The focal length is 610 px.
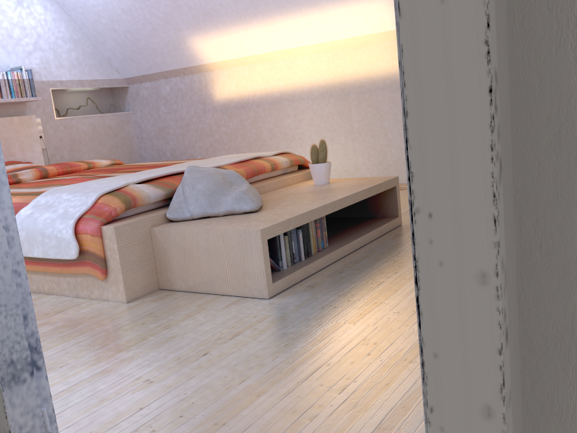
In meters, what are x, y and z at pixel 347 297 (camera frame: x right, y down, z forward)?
(0.24, 0.33, 2.50)

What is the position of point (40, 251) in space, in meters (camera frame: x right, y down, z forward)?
(-1.18, 0.17, 2.90)

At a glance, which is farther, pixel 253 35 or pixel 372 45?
pixel 253 35

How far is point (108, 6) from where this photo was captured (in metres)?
5.79

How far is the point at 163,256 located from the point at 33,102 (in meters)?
3.63

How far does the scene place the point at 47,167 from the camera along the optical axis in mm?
4637

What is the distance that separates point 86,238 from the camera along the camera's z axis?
9.03ft

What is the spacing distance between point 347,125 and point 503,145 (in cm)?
489

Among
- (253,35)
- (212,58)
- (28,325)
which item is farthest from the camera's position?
(212,58)

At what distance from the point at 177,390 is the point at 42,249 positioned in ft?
4.66

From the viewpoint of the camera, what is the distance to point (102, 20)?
5993 mm

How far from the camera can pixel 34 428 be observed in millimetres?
1161

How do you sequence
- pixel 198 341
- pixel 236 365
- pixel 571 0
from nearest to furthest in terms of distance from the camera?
pixel 571 0, pixel 236 365, pixel 198 341

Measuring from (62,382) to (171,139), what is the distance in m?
4.85

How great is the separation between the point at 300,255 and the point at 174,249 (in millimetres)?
599

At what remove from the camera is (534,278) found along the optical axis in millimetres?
639

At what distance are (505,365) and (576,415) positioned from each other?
0.21 metres

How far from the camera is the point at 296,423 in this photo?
153 cm

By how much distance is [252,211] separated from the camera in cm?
298

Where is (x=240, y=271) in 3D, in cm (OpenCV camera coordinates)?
(-21, 24, 264)

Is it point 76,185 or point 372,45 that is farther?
point 372,45

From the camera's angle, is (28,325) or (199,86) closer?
(28,325)

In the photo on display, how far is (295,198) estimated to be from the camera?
3295 millimetres
